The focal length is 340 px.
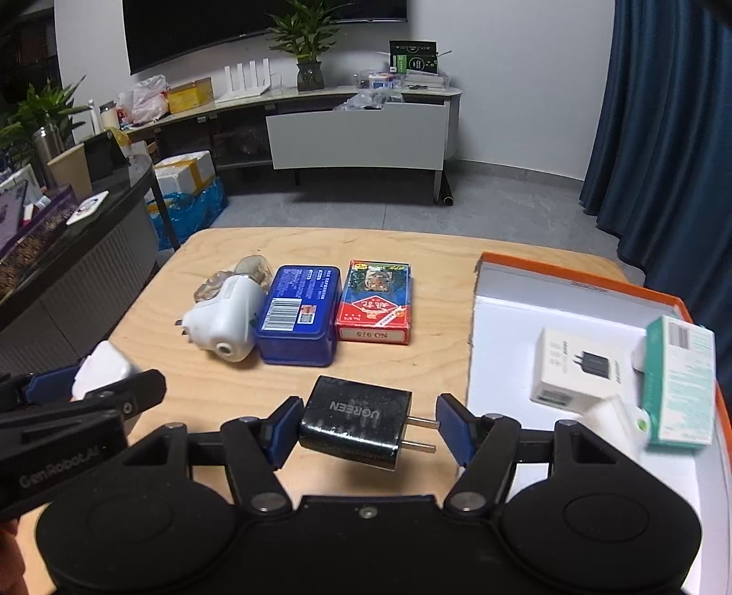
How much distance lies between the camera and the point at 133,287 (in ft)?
1.763

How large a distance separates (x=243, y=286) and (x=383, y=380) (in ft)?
0.418

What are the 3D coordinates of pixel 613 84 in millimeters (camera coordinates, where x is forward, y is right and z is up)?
(825, 949, 932)

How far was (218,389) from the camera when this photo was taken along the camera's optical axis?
0.790 feet

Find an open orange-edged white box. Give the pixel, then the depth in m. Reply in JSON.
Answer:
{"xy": [503, 366], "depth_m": 0.249}

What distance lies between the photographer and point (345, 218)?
3.781ft

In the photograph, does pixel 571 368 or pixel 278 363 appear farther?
pixel 278 363

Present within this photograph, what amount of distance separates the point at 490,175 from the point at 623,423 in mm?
1546

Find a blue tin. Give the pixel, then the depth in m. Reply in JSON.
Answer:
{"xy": [298, 315], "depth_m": 0.251}

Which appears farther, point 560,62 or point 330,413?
point 560,62

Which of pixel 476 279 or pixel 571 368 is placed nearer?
pixel 571 368

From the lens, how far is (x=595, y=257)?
357 mm

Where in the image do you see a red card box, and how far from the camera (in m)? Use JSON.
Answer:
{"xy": [375, 301], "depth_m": 0.278}

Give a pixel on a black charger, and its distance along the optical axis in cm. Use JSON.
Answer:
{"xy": [352, 420], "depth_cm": 12.6}

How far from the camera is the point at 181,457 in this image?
68 mm

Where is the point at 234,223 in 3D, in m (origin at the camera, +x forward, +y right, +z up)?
(1.166, -0.507, 0.370)

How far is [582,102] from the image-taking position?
104.8 cm

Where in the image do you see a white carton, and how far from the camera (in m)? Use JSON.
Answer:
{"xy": [576, 371], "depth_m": 0.210}

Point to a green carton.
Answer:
[681,384]

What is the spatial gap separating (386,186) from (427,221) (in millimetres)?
306

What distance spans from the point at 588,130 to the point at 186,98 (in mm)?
1779

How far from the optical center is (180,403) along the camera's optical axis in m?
0.231

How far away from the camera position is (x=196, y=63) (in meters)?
1.090
